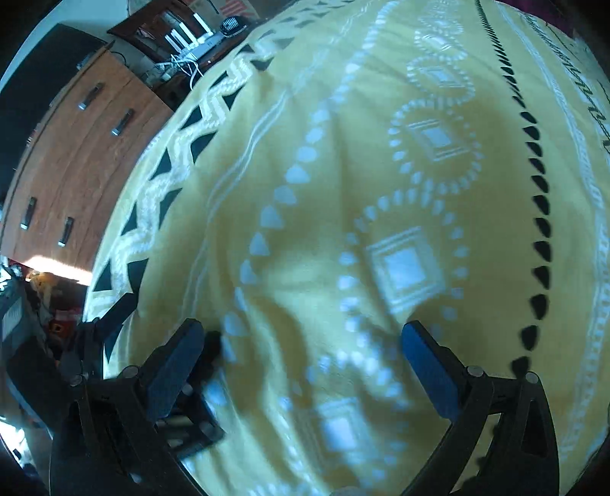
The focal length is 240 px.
Operator: In the actual world, point (288,424) is how far from point (475,246)?
Robot: approx. 16.8 centimeters
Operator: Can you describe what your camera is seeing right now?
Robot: I see a yellowish fabric printed with white and dark patterns, including squares ringed by dots, zigzags and rows of dark shapes, filling most of the view. My gripper's dark fingers with blue pads are at the bottom. At the upper left there is a brown wooden piece of furniture with dark handles, and a white device with upright antennas behind it.
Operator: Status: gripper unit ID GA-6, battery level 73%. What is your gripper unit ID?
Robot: My gripper unit ID is GA-6.
Operator: Camera-to-point (339,87) range?
Robot: approx. 19.7 centimeters
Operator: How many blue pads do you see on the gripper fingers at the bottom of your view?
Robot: Two blue pads.
Operator: In the actual world, the yellow patterned bedspread @ (343,191) is how far from point (188,211)?
Robot: approx. 15.0 centimeters
Operator: what is distance of the yellow patterned bedspread @ (343,191) to the camera
Robot: approx. 16.2 centimeters
